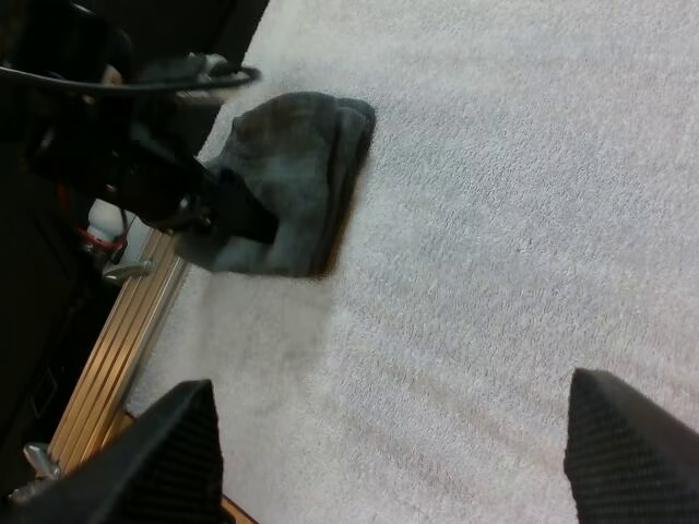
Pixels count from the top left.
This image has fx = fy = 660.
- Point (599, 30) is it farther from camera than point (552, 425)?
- yes
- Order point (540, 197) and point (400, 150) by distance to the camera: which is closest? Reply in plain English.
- Looks like point (540, 197).
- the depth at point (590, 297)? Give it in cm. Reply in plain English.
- That's 43.0cm.
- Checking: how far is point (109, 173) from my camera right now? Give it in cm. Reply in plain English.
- 45.7cm from the camera.
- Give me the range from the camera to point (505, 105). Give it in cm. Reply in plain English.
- Point (505, 105) sits about 52.2cm away.
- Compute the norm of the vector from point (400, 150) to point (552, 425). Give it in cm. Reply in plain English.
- I get 27.0cm.
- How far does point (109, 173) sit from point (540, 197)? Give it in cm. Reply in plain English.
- 30.0cm
